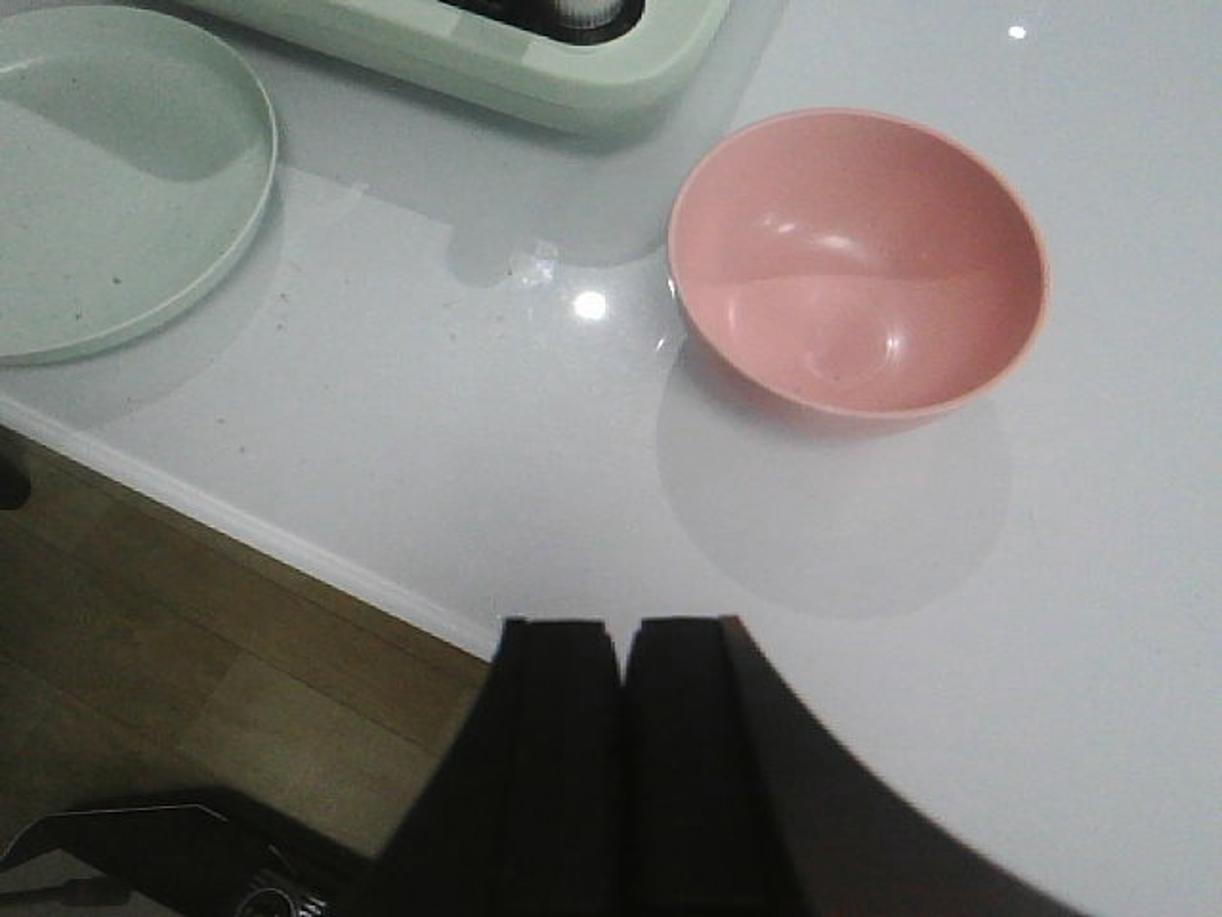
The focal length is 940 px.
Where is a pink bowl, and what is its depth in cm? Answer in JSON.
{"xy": [860, 266], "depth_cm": 38.1}
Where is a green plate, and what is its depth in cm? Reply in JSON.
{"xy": [138, 128], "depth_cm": 41.7}
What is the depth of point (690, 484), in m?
0.358
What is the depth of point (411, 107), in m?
0.434
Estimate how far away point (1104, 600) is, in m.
0.342
